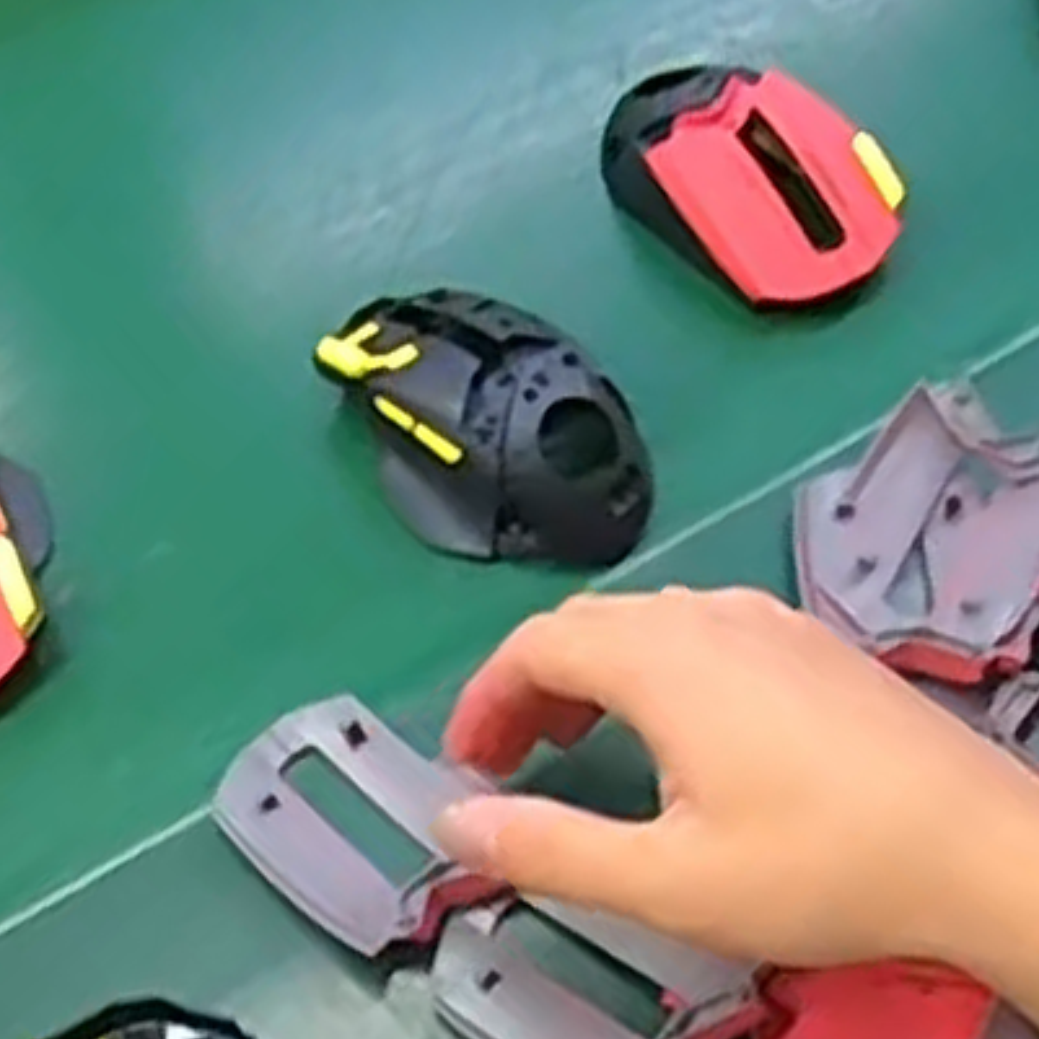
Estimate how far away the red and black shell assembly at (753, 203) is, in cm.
56.8
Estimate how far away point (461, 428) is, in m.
0.505
